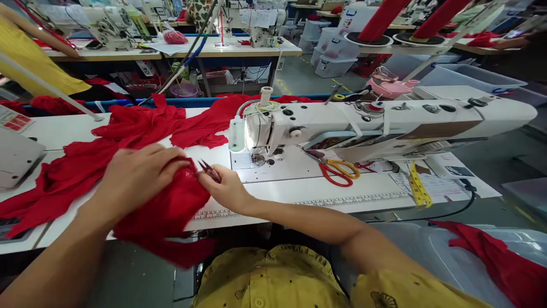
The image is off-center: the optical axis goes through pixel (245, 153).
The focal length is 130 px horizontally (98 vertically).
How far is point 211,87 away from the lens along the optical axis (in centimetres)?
156.9

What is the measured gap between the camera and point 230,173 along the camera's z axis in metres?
0.236

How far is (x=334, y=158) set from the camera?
42.1 centimetres

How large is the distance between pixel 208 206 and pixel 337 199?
0.319m

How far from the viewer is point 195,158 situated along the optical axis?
1.318 ft

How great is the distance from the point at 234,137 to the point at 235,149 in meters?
0.026

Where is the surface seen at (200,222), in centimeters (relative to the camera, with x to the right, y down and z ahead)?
(-9.9, 20.2, 29.5)

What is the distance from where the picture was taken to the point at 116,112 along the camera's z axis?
413mm

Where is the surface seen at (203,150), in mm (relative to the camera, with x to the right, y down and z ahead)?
(-130, -12, 418)

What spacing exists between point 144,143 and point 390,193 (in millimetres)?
727

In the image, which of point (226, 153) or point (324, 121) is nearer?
point (324, 121)

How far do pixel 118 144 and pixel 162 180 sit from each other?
1.061 ft

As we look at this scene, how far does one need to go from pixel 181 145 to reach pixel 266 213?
1.105 ft

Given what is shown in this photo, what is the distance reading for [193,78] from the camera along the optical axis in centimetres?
216.8

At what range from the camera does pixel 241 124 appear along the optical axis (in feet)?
0.762

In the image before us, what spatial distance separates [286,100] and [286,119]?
33.6 centimetres

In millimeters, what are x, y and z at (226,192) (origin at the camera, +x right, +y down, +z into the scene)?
(-30, 83, 214)

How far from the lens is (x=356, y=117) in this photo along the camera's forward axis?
8.66 inches

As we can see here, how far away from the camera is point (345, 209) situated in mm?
319
